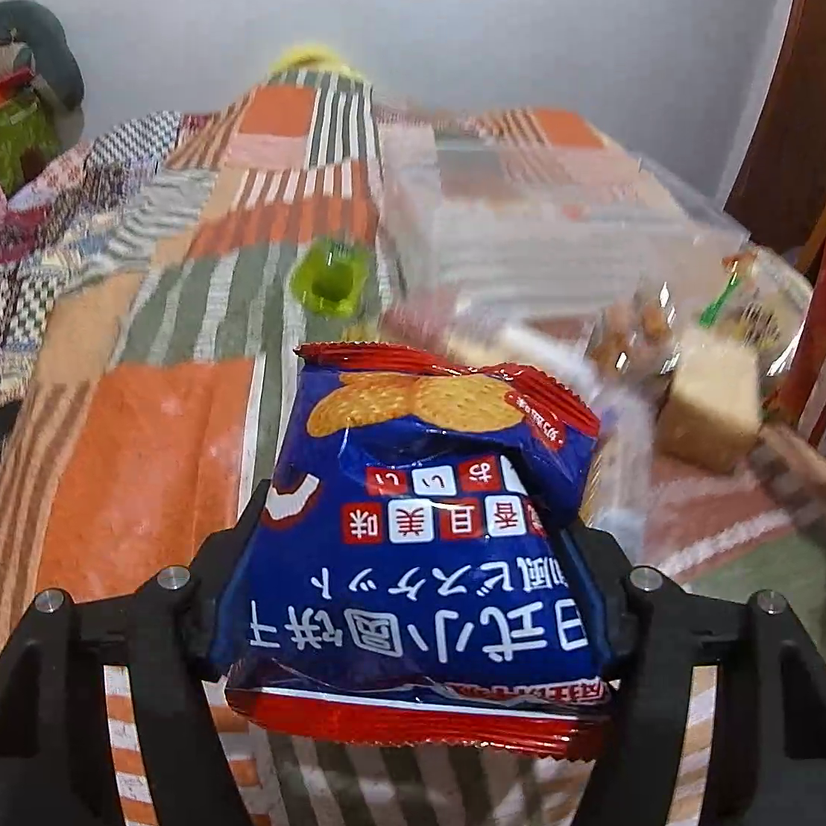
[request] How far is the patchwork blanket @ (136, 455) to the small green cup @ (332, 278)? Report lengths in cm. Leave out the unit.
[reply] 16.1
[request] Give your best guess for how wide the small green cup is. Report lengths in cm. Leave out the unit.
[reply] 5.2
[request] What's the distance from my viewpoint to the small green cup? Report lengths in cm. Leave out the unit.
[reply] 28.7
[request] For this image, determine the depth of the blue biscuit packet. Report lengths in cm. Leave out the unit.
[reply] 7.6
